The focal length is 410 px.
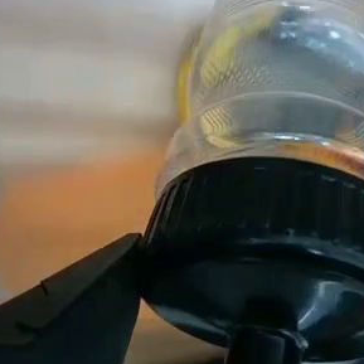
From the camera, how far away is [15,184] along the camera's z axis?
366mm

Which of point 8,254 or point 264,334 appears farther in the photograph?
point 8,254

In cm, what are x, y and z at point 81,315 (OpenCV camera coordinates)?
(-1.7, 2.3, 7.3)

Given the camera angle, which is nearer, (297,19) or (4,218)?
(297,19)

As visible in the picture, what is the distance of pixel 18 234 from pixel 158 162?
0.148 m

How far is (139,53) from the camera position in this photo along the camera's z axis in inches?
11.59

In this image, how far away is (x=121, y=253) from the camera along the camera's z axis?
0.304 ft

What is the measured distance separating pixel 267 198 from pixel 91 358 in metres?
0.044

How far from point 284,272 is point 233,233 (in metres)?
0.012

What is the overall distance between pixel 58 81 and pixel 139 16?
76 mm

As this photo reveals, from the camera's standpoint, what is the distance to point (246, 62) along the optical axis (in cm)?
10.9

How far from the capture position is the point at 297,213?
0.249 ft

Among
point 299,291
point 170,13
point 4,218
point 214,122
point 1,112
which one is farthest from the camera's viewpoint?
point 4,218

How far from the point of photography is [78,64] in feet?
0.978

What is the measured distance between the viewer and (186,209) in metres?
0.086

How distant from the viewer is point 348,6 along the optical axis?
113mm

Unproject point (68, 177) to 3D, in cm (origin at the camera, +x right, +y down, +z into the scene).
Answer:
(-9.4, -0.4, 36.2)

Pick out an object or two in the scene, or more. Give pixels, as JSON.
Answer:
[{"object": "clear plastic bottle", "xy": [294, 86]}]
